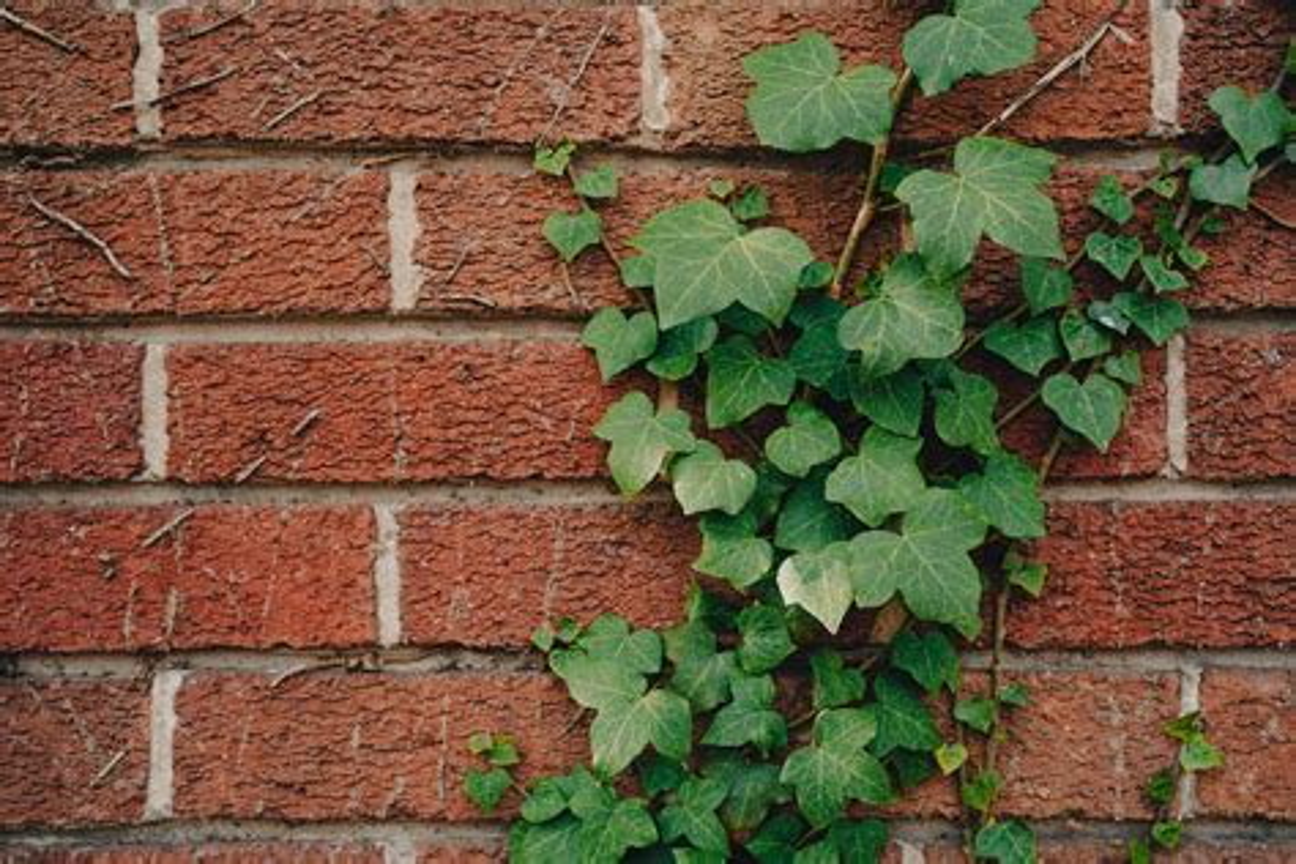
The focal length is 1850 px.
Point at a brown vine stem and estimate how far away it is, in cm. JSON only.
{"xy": [868, 192], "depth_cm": 77.9}
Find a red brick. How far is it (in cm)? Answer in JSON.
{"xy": [386, 414], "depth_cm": 77.9}
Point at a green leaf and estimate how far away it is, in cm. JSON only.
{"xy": [720, 263], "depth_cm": 75.2}
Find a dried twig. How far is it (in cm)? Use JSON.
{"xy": [83, 236], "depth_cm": 77.3}
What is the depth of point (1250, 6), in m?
0.78
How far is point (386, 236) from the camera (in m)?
0.78
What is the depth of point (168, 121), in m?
0.77
